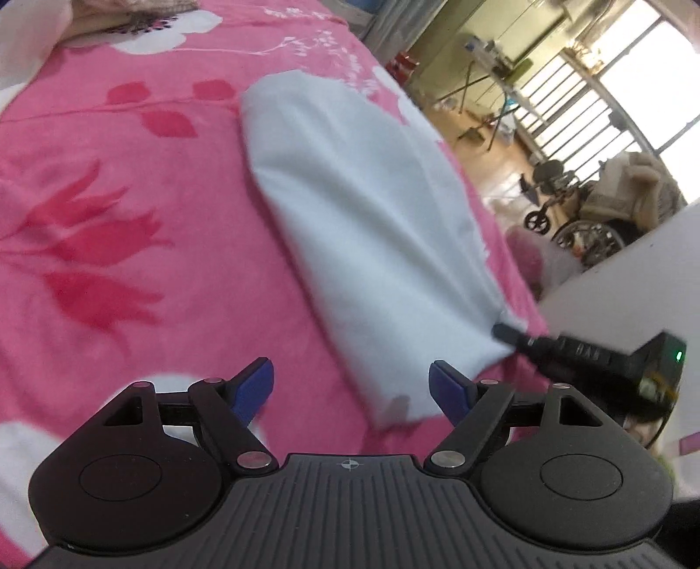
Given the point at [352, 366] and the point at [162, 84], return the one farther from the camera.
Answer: the point at [162, 84]
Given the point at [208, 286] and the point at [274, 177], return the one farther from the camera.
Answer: the point at [274, 177]
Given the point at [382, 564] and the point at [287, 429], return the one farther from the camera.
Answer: the point at [287, 429]
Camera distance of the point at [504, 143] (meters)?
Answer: Its depth is about 2.121 m.
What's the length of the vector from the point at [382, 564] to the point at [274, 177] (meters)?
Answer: approx 0.213 m
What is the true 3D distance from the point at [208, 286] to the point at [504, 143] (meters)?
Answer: 2.558 m or so.
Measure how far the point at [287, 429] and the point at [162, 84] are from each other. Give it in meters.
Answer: I get 0.302 m.
